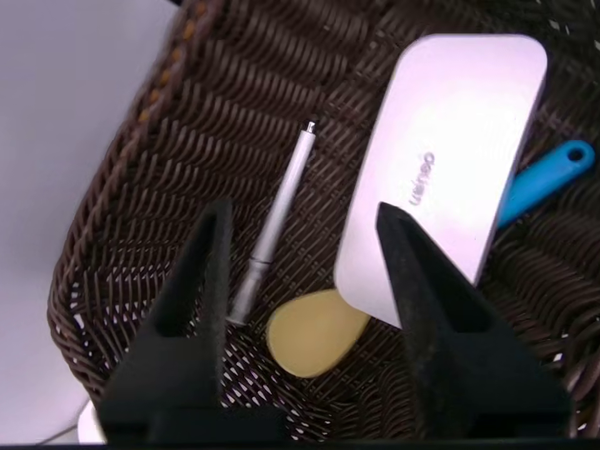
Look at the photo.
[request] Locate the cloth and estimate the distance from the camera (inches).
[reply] I can't see the cloth here.
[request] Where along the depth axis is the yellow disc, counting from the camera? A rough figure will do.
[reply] 9 inches
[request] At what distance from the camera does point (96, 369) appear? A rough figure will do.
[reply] 8 inches
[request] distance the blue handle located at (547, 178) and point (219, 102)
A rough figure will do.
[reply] 6 inches
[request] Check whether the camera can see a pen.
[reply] yes
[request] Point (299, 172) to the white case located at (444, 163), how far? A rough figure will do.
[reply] 4 inches
